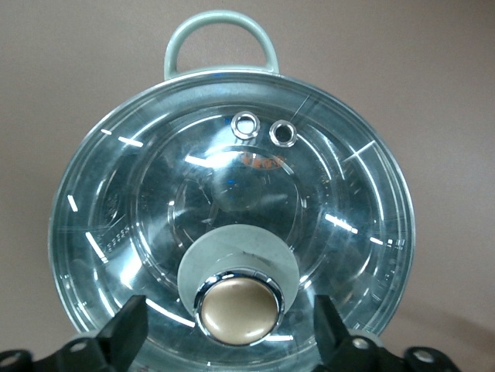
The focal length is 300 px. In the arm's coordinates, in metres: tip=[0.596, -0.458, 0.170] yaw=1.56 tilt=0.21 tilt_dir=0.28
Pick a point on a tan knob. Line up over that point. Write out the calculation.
Tan knob: pixel (238, 310)
Going straight down, the gripper lands at: (231, 302)
Offset right in the image ≈ 0.004 m
Offset up in the image ≈ 0.011 m, after correcting for the viewing angle (in raw pixels, the point is below the landing spot)
Image right, in the arm's axes = (cos(yaw), sin(yaw)) = (cos(1.56), sin(1.56)) = (0.011, 1.000)
Image up, in the arm's axes = (-sin(yaw), cos(yaw)) = (-1.000, 0.011)
Move = offset right × image right + offset up × image up = 0.004 × (0.011, 1.000) + 0.011 × (-1.000, 0.011) = (-0.011, 0.004) m
Target = tip + move = (0.596, -0.458) + (-0.011, 0.004) = (0.585, -0.454) m
Distance to move = √((-0.011)² + 0.004²) = 0.012 m
Lined up before the move (within 0.02 m)? 0.012 < 0.02, so yes
